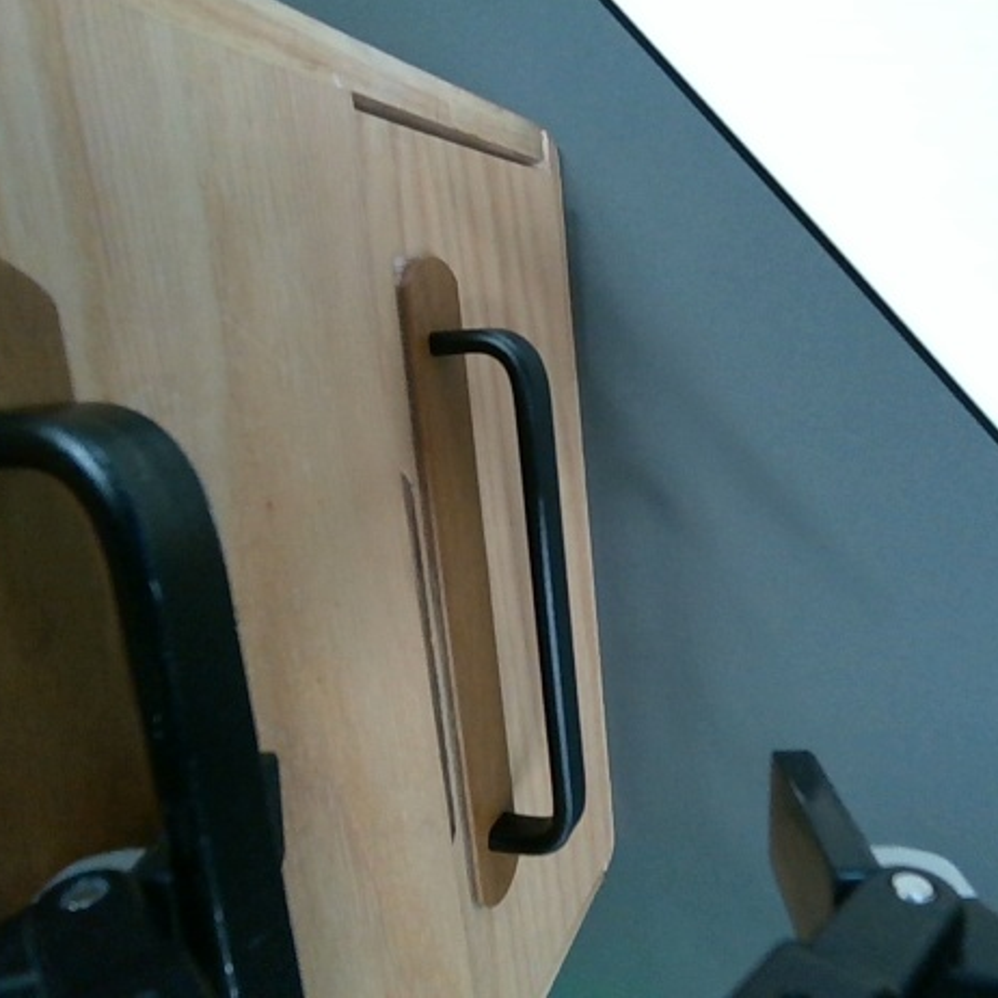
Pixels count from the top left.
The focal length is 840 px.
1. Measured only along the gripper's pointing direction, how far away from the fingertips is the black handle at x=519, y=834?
10.7cm.
